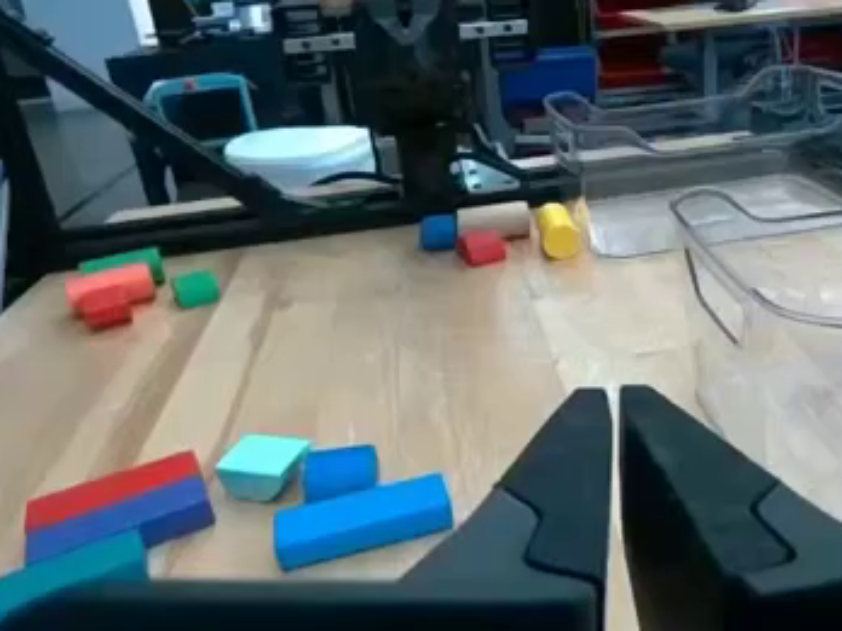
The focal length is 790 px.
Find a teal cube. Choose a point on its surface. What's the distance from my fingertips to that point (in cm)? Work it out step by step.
Where the fingertips would meet: at (614, 418), depth ~ 10.9 cm
Teal cube: at (257, 467), depth ~ 37.1 cm
Forward = object depth - fingertip depth = 37.1 - 10.9 = 26.2 cm
Right of the fingertips ~ -14.3 cm
Down from the fingertips ~ 6.9 cm
Straight-line distance = sqrt(forward**2 + right**2 + down**2) = sqrt(26.2**2 + (-14.3)**2 + 6.9**2) = 30.6 cm
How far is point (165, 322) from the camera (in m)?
0.58
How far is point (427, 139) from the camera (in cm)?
70.8
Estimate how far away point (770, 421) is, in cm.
39.7
